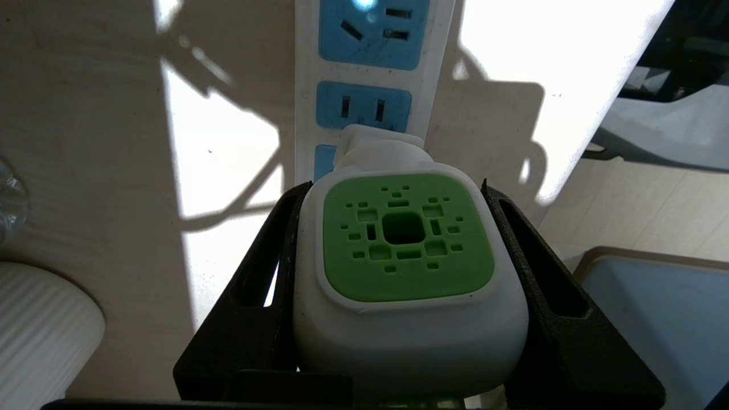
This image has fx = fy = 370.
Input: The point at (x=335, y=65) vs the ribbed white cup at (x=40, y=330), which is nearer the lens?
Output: The point at (x=335, y=65).
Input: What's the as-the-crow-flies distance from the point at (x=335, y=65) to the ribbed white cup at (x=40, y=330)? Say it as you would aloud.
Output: Twenty-four centimetres.
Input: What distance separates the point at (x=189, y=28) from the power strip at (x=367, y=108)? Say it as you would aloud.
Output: Nine centimetres.
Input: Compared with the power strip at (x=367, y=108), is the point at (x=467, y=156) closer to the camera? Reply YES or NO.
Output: NO.
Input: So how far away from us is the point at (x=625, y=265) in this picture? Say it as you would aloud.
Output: One hundred two centimetres.
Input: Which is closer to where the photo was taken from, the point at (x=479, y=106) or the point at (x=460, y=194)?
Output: The point at (x=460, y=194).
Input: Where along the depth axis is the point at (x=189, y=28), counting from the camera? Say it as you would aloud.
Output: Sixteen centimetres.
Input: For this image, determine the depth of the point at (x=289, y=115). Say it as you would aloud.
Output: Nineteen centimetres.
